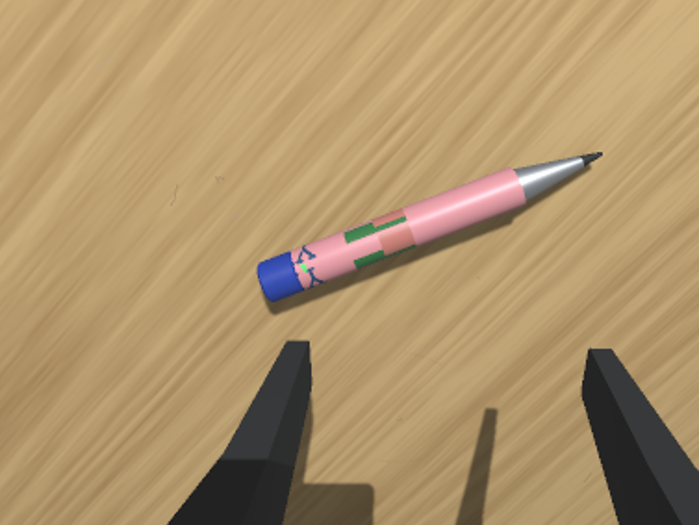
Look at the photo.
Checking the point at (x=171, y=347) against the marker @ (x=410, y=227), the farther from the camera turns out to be the point at (x=171, y=347).
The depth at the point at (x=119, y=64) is 204 millimetres.
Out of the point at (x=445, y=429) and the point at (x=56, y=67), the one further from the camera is the point at (x=445, y=429).
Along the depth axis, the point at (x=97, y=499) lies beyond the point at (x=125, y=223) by 65 millimetres.
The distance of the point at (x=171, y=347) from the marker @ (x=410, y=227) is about 115 millimetres.
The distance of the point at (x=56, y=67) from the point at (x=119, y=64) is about 20 millimetres.
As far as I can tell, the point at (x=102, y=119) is 213 millimetres from the camera.
